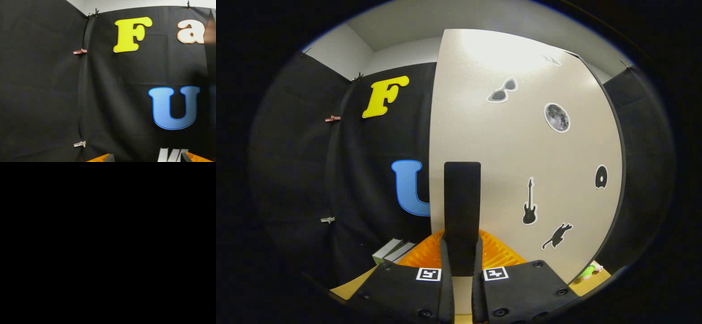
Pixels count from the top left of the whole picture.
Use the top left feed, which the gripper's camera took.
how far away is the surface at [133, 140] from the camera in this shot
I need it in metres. 0.818 m
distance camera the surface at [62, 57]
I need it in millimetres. 811 mm
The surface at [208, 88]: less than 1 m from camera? Yes
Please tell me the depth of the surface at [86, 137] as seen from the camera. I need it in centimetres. 87.5 cm
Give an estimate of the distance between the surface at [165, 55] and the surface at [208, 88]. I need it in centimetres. 37.2 cm
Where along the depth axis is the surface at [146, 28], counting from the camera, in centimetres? 90.3 cm
